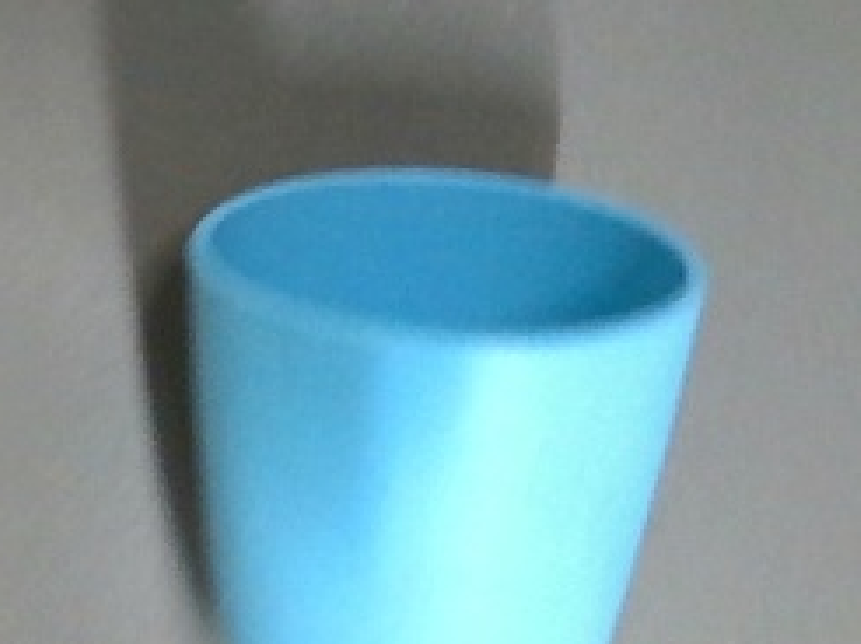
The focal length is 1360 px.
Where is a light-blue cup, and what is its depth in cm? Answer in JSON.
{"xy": [442, 355], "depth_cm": 18.2}
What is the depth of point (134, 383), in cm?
25.9
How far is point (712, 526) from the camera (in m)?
0.28
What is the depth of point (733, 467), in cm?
27.8
